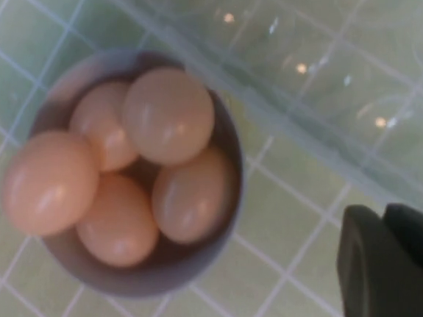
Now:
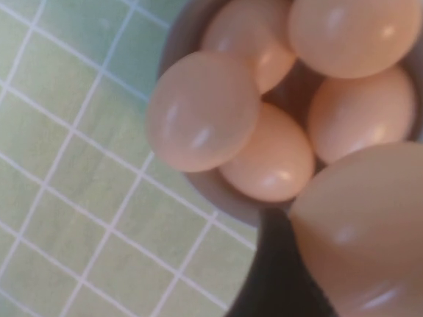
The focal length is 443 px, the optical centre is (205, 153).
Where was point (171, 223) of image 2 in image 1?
[54, 281]
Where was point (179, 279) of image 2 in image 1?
out of view
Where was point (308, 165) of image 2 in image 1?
[152, 235]
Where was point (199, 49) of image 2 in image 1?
[68, 127]
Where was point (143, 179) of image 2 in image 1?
[33, 236]
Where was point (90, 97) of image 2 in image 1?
out of view
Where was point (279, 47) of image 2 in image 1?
[125, 130]
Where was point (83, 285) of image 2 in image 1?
out of view
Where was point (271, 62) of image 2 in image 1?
[118, 143]
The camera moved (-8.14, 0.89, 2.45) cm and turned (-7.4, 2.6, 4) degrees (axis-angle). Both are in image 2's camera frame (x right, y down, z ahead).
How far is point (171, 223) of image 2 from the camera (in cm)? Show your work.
Same point in image 1: (54, 281)
Lens distortion: small
Without the rotation = (54, 281) rotated by (7.4, -2.6, -4) degrees = (43, 233)
Disparity in x = 43 − 171 = -128 px
Pixels from centre = 43 − 205 = -162 px
Depth = (focal length × move right − pixels from centre × move ahead) ÷ disparity = (443 × (-8.14) − (-162) × 2.45) ÷ (-128) = (-3606.02 − (-396.9)) ÷ (-128) = -3209.12 ÷ (-128) = 25.1 cm
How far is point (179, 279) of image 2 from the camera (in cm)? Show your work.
Same point in image 1: out of view, so can't triangulate
Depth by eye ≈ 25.8 cm
